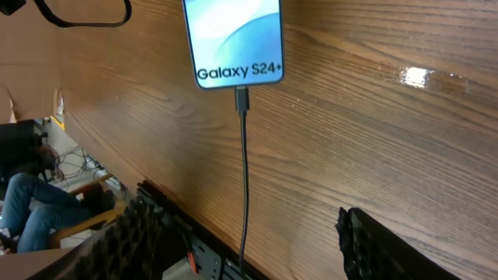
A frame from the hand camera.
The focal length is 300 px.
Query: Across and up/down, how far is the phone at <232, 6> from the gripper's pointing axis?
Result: 0.7 in left; 1.9 in up
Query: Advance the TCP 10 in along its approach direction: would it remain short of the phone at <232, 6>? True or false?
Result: false
